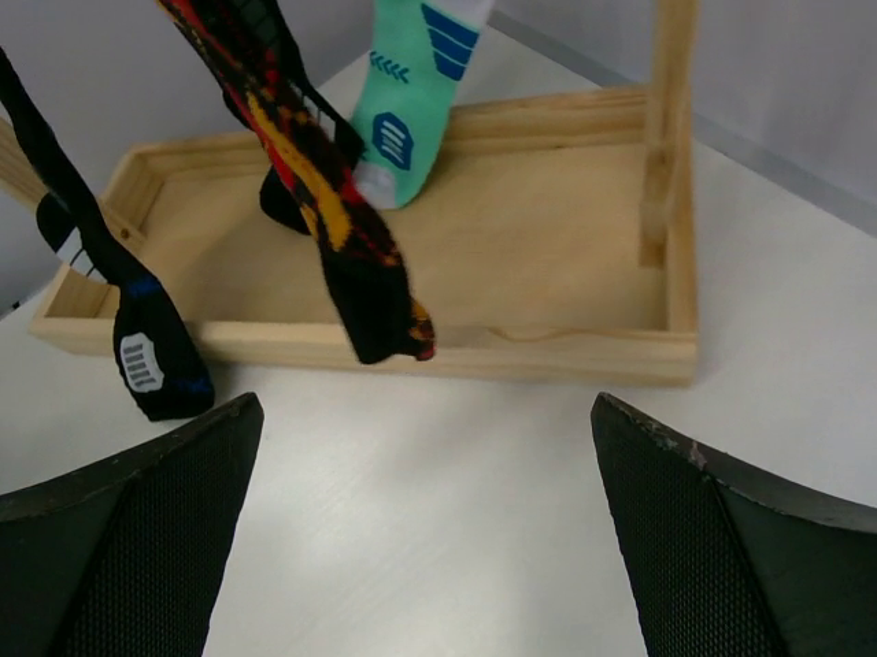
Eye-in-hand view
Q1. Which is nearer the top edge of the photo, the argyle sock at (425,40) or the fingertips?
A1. the argyle sock at (425,40)

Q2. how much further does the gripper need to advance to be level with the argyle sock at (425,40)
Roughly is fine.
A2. about 36 cm

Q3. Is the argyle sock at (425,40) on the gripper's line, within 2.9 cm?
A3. nope

